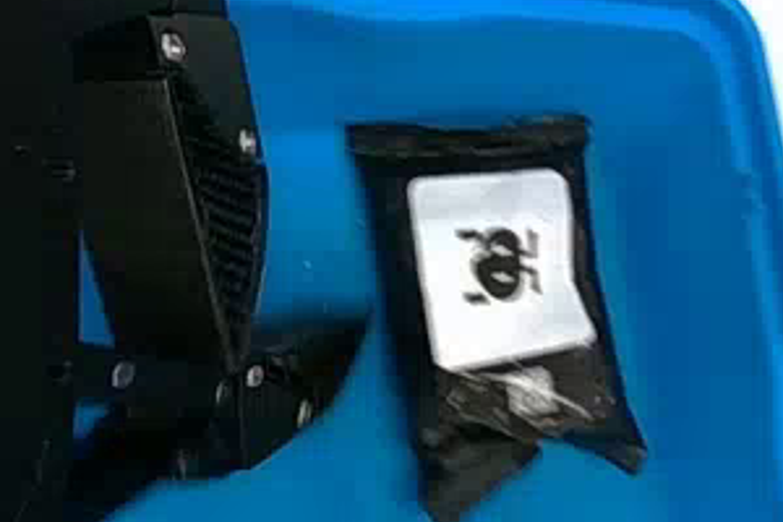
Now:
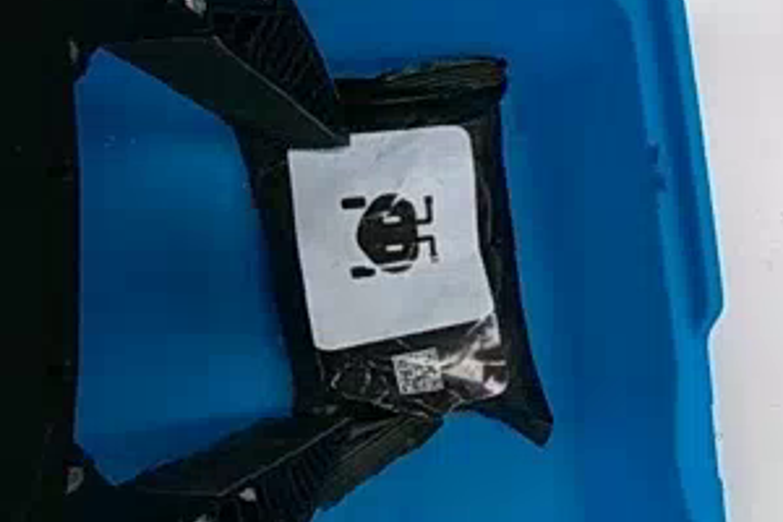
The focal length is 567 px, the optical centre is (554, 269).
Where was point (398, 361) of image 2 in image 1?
[509, 381]
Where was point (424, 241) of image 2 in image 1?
[528, 272]
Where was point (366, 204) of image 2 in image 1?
[477, 236]
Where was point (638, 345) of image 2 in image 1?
[731, 364]
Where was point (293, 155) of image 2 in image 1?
[412, 188]
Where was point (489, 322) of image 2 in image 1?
[587, 348]
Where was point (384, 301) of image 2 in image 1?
[496, 326]
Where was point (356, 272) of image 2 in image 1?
[470, 298]
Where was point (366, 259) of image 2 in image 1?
[479, 286]
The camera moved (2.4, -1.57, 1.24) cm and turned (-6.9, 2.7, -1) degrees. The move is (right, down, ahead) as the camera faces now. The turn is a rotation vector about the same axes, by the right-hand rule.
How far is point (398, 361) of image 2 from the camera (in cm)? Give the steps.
Same point in image 1: (509, 381)
Lens distortion: small
Without the rotation = (509, 381) rotated by (6.9, -2.7, 1) degrees = (482, 311)
Parallax in x = 482 − 398 = 84 px
Pixels from centre = 482 − 554 = -72 px
Depth = (focal length × move right − pixels from centre × move ahead) ÷ parallax = (567 × 2.4 − (-72) × 1.24) ÷ 84 = (1360.8 − (-89.28)) ÷ 84 = 1450.08 ÷ 84 = 17.3 cm
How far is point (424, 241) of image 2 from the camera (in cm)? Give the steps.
Same point in image 1: (528, 272)
Lens distortion: small
Without the rotation = (528, 272) rotated by (6.9, -2.7, 1) degrees = (501, 203)
Parallax in x = 501 − 424 = 77 px
Pixels from centre = 501 − 554 = -53 px
Depth = (focal length × move right − pixels from centre × move ahead) ÷ parallax = (567 × 2.4 − (-53) × 1.24) ÷ 77 = (1360.8 − (-65.72)) ÷ 77 = 1426.52 ÷ 77 = 18.5 cm
